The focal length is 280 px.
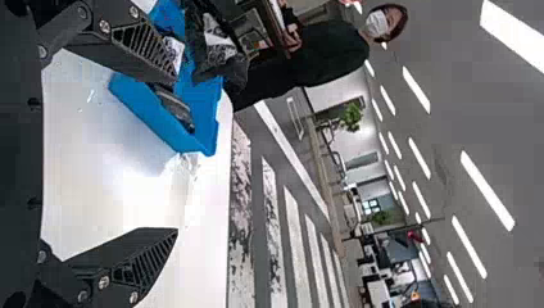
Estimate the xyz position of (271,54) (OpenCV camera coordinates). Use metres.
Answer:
(-0.028, -0.539, 1.526)

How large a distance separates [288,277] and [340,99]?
712.3cm

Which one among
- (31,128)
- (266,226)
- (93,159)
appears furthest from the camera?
(266,226)

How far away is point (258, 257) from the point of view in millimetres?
2576

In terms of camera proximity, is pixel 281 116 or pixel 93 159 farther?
pixel 281 116

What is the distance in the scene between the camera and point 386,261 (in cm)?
870.7

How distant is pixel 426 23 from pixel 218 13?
199.04 inches

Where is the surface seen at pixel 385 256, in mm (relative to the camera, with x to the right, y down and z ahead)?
(3431, 3253, 8713)

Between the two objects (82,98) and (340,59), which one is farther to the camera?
(340,59)

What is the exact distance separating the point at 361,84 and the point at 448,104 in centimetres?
471.4

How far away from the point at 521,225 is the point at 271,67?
4068mm

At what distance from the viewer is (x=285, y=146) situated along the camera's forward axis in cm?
526.2

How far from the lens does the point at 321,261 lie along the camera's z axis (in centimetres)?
477.8

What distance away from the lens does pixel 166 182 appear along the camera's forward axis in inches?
20.55

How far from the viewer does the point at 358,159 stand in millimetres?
9227

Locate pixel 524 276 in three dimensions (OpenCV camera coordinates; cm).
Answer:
(344.8, 172.7, 386.0)

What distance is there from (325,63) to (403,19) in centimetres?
53.1

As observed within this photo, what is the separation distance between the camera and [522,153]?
10.366 ft

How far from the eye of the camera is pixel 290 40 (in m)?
1.370

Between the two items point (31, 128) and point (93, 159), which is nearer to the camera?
point (31, 128)

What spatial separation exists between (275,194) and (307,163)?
11.123 feet

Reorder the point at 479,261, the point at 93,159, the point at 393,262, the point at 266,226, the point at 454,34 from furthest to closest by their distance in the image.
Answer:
the point at 393,262, the point at 479,261, the point at 454,34, the point at 266,226, the point at 93,159

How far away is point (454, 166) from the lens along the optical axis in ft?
16.318
